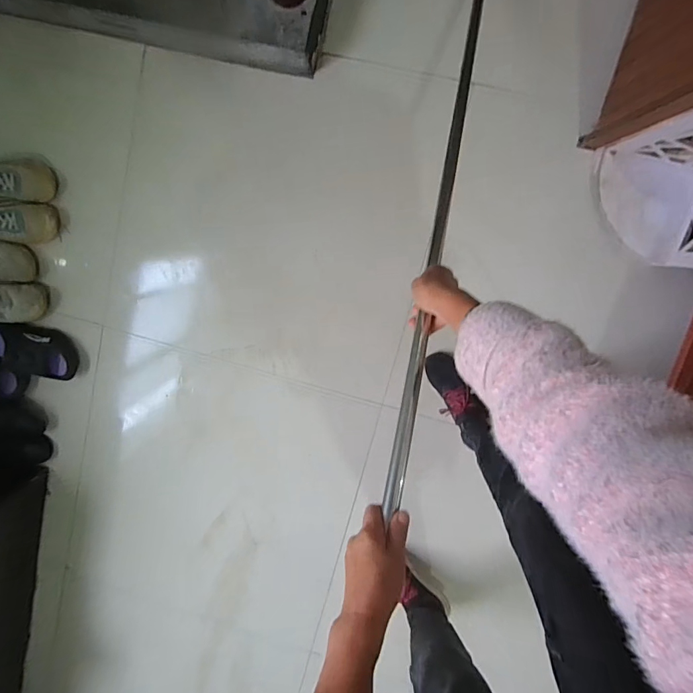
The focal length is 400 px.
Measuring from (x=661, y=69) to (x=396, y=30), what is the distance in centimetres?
49.5

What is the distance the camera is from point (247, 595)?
3.753 feet

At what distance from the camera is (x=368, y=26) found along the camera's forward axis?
0.816m

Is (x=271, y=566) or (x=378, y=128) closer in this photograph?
(x=378, y=128)

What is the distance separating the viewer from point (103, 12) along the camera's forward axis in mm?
720

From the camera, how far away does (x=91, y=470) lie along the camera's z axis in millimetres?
1088

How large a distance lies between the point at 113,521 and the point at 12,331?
0.575m

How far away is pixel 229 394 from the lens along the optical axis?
3.449 ft

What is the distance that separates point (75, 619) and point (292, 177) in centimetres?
133.7

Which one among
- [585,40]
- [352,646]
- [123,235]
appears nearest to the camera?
[352,646]

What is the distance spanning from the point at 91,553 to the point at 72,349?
1.848ft

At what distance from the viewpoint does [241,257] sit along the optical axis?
3.221 feet

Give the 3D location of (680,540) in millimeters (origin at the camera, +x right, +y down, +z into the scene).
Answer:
(142, 81, 195)

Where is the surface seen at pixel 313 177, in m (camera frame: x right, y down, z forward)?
(-0.085, -0.417, 0.937)

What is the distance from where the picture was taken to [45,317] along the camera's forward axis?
0.961 m

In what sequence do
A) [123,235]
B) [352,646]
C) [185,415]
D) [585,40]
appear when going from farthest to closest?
[185,415] → [123,235] → [585,40] → [352,646]

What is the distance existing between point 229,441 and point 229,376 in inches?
6.95

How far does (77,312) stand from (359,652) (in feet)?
3.207

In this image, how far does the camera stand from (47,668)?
114.5 cm

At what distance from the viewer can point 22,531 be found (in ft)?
3.297

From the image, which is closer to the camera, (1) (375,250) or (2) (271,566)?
(1) (375,250)

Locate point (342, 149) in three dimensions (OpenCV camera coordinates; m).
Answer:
(-0.014, -0.478, 0.922)

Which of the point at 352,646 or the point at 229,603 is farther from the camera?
the point at 229,603
